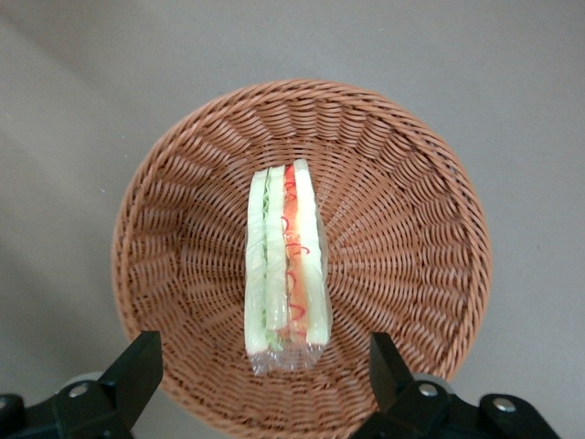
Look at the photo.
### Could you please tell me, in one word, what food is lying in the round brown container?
Sandwich

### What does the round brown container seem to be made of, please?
Woven wicker

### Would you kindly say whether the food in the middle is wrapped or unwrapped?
Wrapped

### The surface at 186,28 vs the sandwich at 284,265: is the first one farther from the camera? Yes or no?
yes

